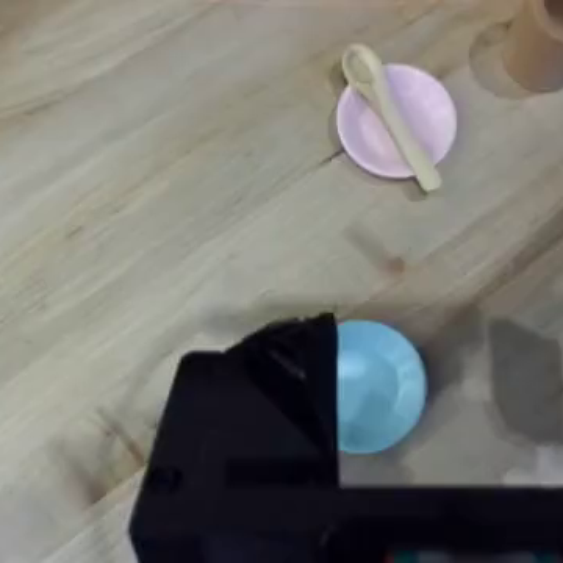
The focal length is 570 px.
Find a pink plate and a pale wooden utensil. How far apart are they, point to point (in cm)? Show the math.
Pink plate: at (423, 96), depth ≈ 38.1 cm
Pale wooden utensil: at (363, 68), depth ≈ 37.5 cm
Gap across the image ≈ 4.3 cm
Depth gap = 38.1 - 37.5 = 0.6 cm
Distance = sqrt(gap across the image^2 + depth gap^2) = sqrt(4.3^2 + 0.6^2) = 4.3 cm
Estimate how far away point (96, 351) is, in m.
0.35
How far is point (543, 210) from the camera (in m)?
0.38
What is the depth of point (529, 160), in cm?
38.5
